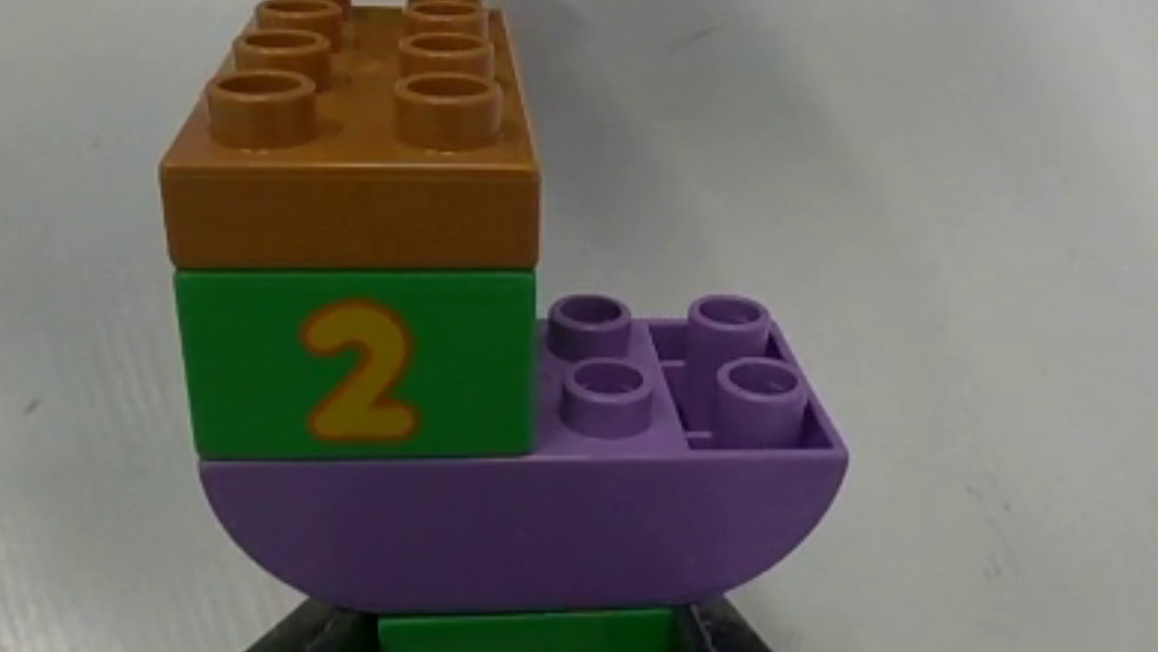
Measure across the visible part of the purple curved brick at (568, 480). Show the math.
True span ≈ 5.4 cm
Endpoints: (316, 597), (803, 373)
Apparent span = √((803 - 316)² + (597 - 373)²) = 536 px
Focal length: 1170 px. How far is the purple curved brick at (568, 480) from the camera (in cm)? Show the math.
Depth = focal length · true span / apparent span = 1170 · 5.4 / 536 = 11.8 cm
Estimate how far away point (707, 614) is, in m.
0.12
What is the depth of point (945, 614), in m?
0.30
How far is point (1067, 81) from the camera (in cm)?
36.9
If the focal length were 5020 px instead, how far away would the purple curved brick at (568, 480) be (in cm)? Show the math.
Depth = focal length · true span / apparent span = 5020 · 5.4 / 536 = 50.6 cm
